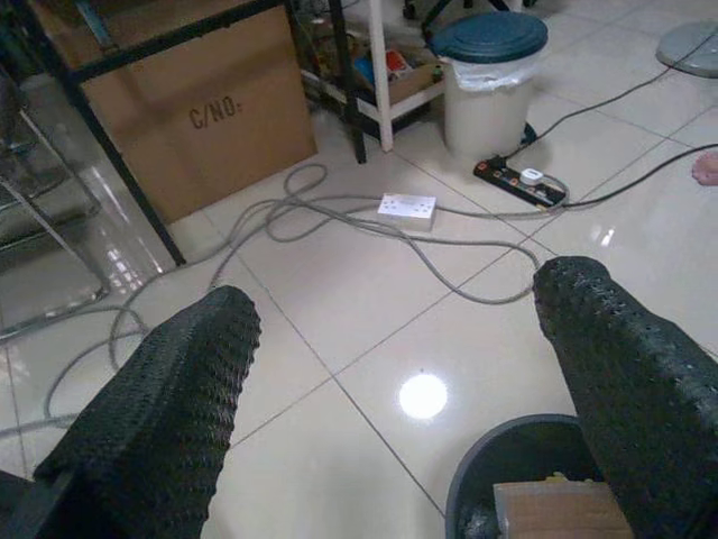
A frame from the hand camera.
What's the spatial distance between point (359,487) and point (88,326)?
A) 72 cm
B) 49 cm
A
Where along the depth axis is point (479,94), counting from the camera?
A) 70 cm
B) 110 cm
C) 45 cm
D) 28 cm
B
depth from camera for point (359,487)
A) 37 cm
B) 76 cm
B
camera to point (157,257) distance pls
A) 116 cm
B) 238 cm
A
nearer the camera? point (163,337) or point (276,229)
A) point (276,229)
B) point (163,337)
B
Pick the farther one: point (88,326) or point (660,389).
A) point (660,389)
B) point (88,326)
B
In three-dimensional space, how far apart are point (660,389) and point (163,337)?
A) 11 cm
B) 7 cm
B
